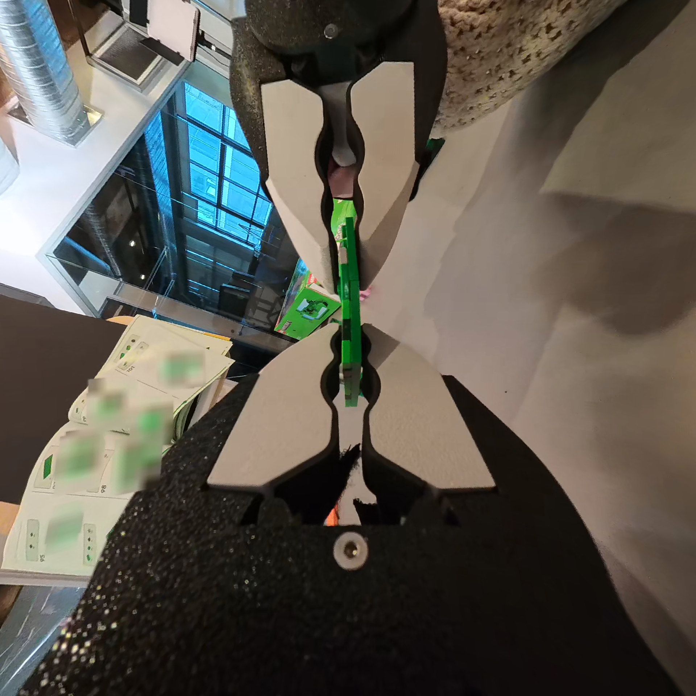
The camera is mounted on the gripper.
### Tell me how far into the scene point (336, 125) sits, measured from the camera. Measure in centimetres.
Looks like 14.8 cm.

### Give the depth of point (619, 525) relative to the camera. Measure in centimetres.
10.7 cm or so.

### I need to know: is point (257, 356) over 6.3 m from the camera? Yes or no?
no

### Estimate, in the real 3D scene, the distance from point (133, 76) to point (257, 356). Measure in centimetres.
Looks like 316.7 cm.

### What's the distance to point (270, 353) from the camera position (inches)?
Close to 163.1 in.

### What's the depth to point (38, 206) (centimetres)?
Close to 227.2 cm.

